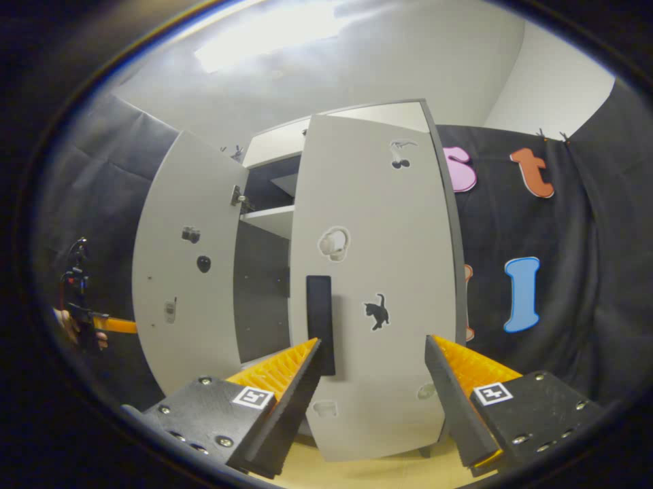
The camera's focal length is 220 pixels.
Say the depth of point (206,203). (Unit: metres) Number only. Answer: 0.428
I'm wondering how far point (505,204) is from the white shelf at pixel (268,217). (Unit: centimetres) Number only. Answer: 79.1
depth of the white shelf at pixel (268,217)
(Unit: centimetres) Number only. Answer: 55.1
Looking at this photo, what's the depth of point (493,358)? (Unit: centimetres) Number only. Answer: 50.2
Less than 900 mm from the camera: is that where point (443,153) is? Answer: yes
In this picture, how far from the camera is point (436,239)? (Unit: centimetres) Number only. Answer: 32.1
